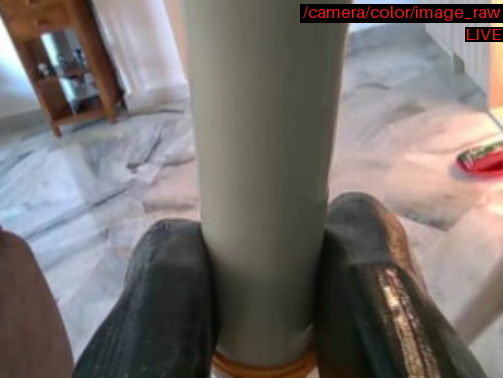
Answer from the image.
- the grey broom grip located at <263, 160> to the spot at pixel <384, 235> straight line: 2.5cm.
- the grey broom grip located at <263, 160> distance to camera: 7.3cm.
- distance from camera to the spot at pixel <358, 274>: 7.4cm.
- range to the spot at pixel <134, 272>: 8.0cm.
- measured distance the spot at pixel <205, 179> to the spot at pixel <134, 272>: 1.8cm.
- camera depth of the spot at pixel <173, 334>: 6.4cm.
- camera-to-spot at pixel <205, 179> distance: 8.1cm.
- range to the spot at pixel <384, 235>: 8.4cm.
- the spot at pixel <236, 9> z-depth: 6.4cm.
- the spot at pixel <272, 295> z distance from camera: 8.7cm.
